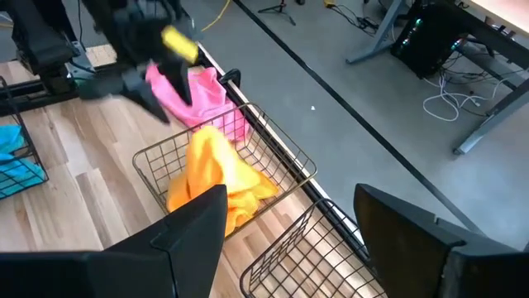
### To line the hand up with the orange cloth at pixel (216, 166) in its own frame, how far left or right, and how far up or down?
11 cm to the left, 15 cm down

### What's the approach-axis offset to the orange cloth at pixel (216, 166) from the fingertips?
35 cm

